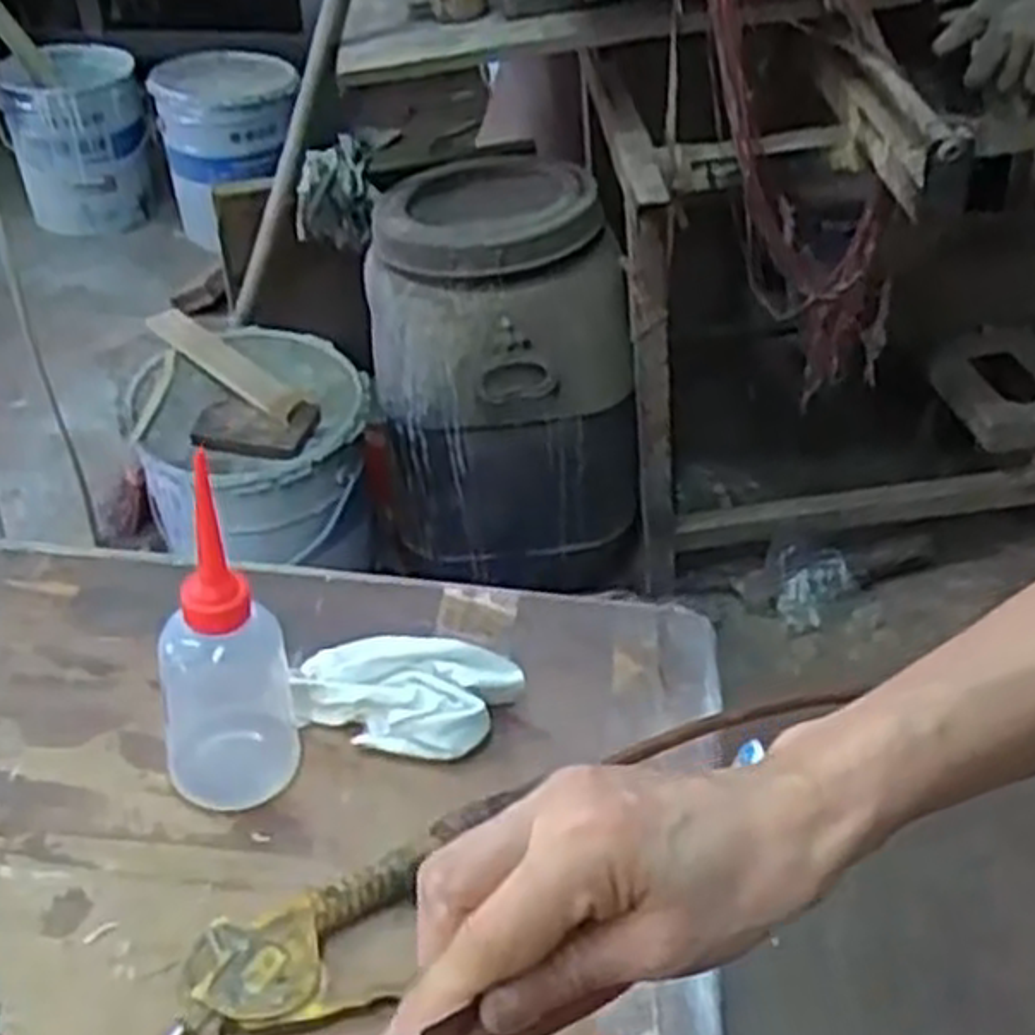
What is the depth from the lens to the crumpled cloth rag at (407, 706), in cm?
61.6
